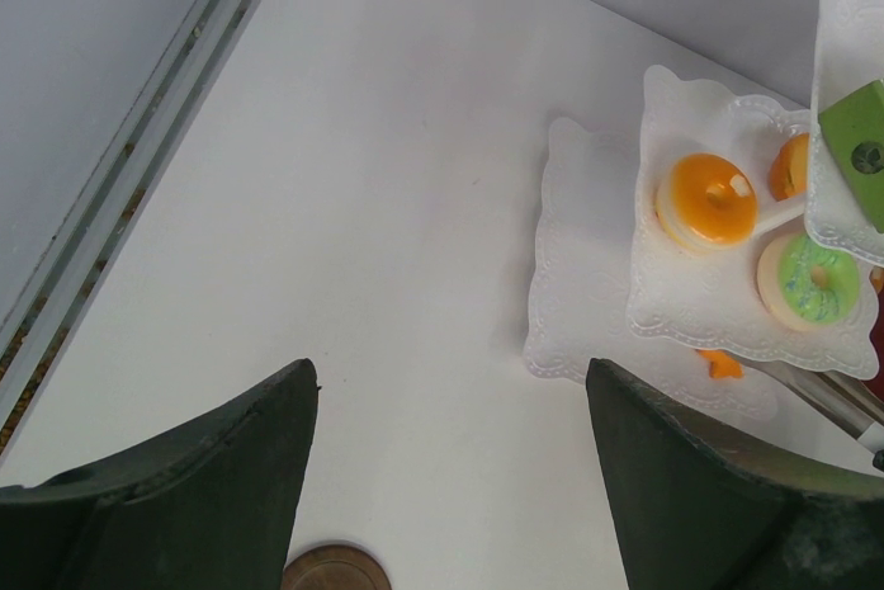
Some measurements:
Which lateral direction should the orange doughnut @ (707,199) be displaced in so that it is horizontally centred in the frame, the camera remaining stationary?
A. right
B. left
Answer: B
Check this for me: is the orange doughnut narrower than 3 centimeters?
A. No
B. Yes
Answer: A
